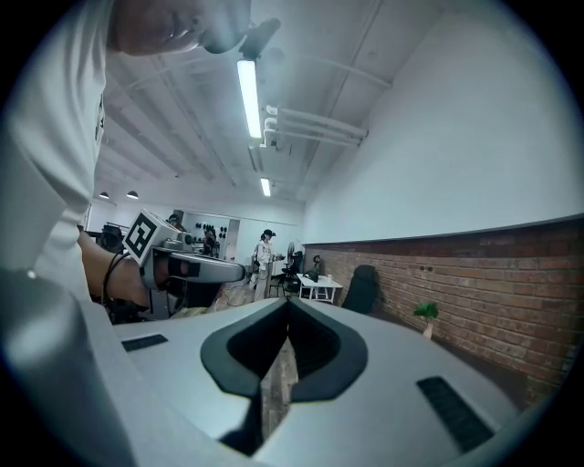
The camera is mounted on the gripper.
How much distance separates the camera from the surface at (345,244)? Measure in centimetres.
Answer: approx. 216.4cm
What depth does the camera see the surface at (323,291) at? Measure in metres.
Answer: approx. 2.141m
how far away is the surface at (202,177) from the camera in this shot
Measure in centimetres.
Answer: approx. 482.9cm
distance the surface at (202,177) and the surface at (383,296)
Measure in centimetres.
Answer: approx. 656.1cm
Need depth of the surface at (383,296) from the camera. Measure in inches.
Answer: approx. 45.2in
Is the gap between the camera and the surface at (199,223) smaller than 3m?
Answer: no
